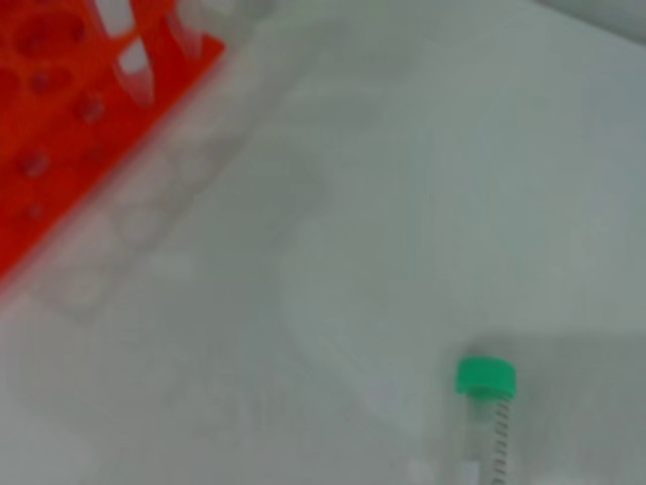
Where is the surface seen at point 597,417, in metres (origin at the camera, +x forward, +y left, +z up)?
(0.246, -0.107, -0.069)

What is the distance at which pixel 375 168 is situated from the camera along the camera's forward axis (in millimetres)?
302

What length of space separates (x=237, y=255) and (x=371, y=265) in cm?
6.1

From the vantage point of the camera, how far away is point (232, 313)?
0.266 m

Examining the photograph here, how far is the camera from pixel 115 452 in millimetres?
239

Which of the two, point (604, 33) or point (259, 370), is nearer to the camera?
point (259, 370)

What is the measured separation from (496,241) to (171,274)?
0.488ft

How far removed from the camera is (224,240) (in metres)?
0.282

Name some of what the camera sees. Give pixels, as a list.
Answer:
- rack (61, 131)
- test tube (486, 405)

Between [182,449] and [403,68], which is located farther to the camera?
[403,68]

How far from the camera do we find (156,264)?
0.909 feet

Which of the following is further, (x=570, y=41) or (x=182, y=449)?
(x=570, y=41)

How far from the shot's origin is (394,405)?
0.246 meters

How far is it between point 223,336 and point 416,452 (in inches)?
3.61

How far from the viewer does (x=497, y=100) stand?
323 millimetres

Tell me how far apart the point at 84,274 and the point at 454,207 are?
0.567 ft

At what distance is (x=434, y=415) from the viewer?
0.246 m

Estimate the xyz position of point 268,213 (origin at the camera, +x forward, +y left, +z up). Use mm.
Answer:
(289, 29, 14)
